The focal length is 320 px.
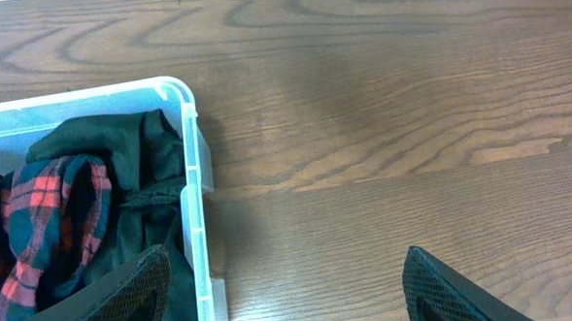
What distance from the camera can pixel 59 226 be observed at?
266mm

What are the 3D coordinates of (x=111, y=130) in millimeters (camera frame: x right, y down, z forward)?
(-164, -28, 294)

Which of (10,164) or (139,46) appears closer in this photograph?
(10,164)

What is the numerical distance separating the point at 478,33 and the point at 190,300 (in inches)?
19.38

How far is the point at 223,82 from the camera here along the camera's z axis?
430 millimetres

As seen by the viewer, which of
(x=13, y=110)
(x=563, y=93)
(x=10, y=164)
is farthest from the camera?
(x=563, y=93)

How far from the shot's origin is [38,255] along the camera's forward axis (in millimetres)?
257

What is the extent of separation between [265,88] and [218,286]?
25.4 centimetres

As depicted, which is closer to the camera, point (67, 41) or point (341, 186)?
point (341, 186)

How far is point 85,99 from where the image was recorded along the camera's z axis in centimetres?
28.3

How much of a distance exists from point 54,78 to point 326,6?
0.401 metres

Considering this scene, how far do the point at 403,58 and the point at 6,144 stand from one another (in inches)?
18.96

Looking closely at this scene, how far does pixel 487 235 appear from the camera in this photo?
37.2 centimetres

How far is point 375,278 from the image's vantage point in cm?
36.4

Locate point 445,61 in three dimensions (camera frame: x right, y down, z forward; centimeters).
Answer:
(22.0, -13.7, 43.0)

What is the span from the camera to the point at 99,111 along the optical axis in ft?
0.974

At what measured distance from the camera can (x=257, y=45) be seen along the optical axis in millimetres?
443

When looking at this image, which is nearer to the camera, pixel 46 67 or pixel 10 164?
pixel 10 164

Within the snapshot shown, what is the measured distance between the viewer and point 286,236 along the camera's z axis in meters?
0.378

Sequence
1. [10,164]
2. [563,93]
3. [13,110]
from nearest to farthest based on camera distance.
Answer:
[13,110] < [10,164] < [563,93]

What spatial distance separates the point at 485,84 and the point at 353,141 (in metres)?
0.197

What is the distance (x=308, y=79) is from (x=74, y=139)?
0.925 ft

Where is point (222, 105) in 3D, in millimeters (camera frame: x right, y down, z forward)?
(-84, -74, 422)
